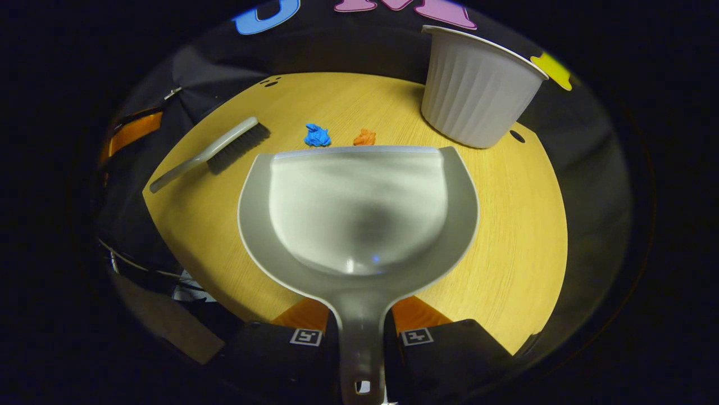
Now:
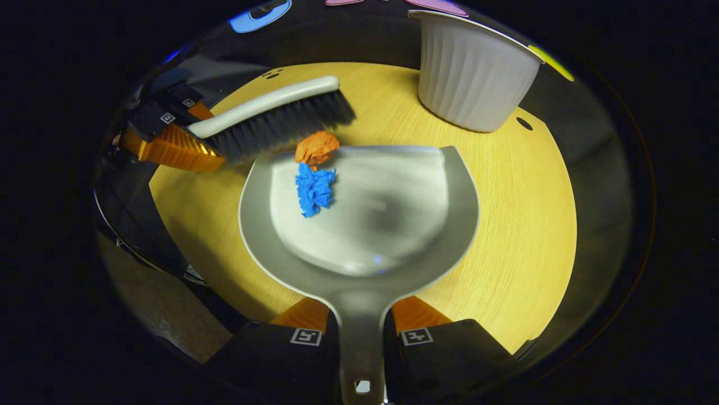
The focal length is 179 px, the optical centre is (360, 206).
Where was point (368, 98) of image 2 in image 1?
[373, 112]
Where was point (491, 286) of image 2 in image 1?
[496, 288]
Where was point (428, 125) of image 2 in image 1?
[433, 142]
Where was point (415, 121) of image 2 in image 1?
[420, 137]
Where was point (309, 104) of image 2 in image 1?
moved
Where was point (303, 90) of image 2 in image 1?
moved
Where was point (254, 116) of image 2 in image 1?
moved
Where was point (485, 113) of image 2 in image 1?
[486, 131]
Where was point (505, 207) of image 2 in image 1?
[504, 217]
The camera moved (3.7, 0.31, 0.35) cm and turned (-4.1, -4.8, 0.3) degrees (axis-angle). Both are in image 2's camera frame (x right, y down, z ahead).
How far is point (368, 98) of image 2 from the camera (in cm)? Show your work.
In image 1: (373, 112)
Lens distortion: too large to triangulate
Depth by eye ≈ 30.1 cm
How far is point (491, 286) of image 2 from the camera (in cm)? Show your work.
In image 1: (496, 288)
Lens distortion: too large to triangulate
Depth by eye ≈ 15.3 cm
